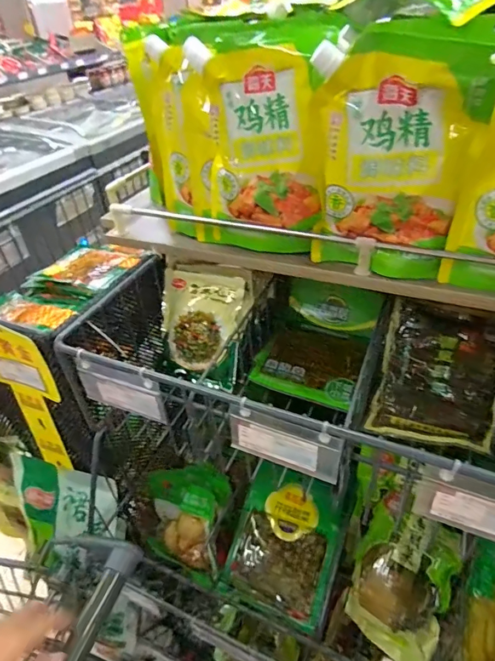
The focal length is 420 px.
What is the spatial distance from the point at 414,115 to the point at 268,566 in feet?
1.98

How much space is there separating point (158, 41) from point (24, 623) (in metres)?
0.60

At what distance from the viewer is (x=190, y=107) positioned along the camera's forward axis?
1.506ft

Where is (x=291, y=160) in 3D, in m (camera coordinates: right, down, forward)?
(0.044, -0.172, 0.427)

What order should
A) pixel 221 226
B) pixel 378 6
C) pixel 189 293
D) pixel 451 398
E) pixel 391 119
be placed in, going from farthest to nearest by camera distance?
pixel 189 293, pixel 221 226, pixel 451 398, pixel 378 6, pixel 391 119

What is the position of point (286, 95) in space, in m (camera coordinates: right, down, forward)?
(0.037, -0.223, 0.399)

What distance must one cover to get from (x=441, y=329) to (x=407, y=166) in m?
0.21

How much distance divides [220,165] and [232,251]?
0.12m

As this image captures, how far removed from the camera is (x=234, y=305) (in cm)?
56.1

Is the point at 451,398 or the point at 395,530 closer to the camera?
the point at 451,398

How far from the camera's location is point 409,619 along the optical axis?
0.58m

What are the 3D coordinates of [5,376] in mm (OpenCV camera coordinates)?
(-298, 57, 518)

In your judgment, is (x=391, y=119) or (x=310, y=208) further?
(x=310, y=208)

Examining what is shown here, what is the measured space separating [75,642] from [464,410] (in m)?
0.46

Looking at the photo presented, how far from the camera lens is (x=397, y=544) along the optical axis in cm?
62.6

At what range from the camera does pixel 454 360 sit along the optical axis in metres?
0.48

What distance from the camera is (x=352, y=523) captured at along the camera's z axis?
0.66 meters

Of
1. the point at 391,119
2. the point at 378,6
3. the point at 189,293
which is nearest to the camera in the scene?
the point at 391,119

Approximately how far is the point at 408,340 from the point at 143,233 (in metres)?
0.39

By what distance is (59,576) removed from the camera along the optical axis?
527 mm

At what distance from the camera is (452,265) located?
424mm

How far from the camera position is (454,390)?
0.47 metres

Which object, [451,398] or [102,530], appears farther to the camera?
[102,530]
